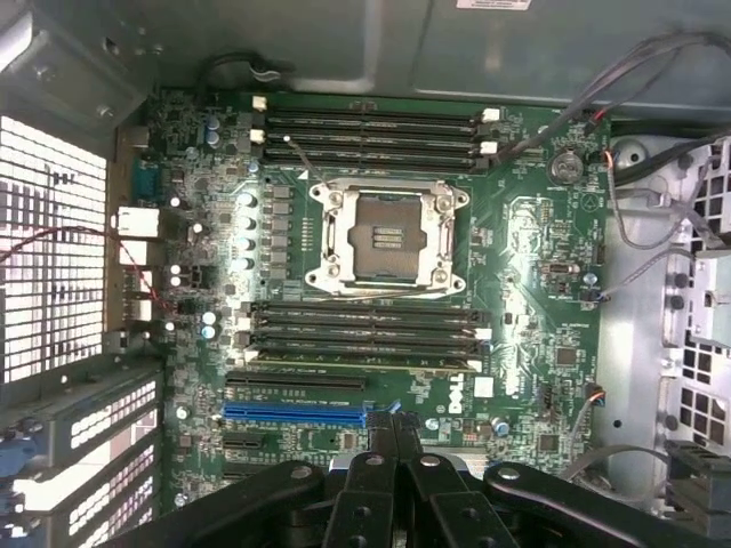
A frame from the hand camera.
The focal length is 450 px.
Query: Measured from the camera, is the surface at (54, 241) farther than the surface at (691, 114)? (Y/N)
Result: N
Query: How far is the surface at (493, 55) located from the empty CPU socket seen at (386, 238)? Measure in inches. A rough figure will do. Don't use digits.
Result: Five inches
Query: how far between the surface at (74, 85) and the surface at (400, 352)
Measure in inches. A rough figure will do. Don't use digits.
Result: Nine inches
Query: How far does the surface at (93, 153) sit from the surface at (691, 114)? Measure in inches. A rough figure will do. Don't use digits.
Result: Fifteen inches
Query: What's the z-distance of the surface at (93, 153) from the camera? Measure in inches. A rough figure will do. Don't use digits.
Result: Ten inches
Query: How far off is the empty CPU socket seen at (386, 238) from whoever took this picture? Measure in inches. A rough figure will do. Don't use digits.
Result: Eleven inches
Query: Can you see whether the surface at (493, 55) or the surface at (568, 522) is farther from the camera?
Result: The surface at (493, 55)
